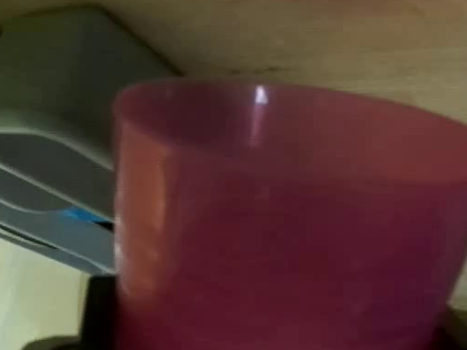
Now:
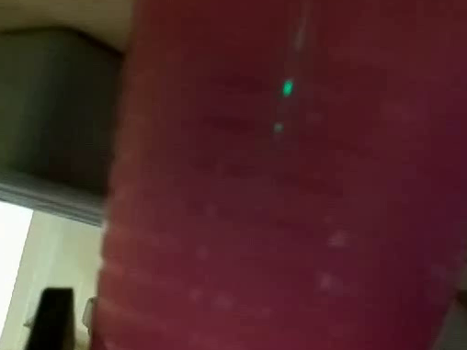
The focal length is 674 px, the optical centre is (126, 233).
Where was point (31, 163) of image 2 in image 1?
[64, 114]
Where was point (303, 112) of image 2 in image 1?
moved
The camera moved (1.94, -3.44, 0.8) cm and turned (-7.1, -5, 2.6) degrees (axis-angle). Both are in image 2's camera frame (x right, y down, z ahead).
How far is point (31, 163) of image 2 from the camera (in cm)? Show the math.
Same point in image 1: (64, 114)
Lens distortion: small
Corrected for the turn = (64, 114) rotated by (7.1, 5, -2.6) degrees = (115, 28)
Parallax in y = 28 - 163 = -135 px
Pixels from centre = 28 - 233 = -205 px
Depth = (focal length * move down - pixels from centre * move ahead) / parallax = (674 * (-3.44) - (-205) * 0.8) / (-135) = (-2318.56 - (-164)) / (-135) = -2154.56 / (-135) = 16.0 cm
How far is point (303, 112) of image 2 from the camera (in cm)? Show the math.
Same point in image 1: it moved, so can't triangulate
Depth ≈ 9.9 cm
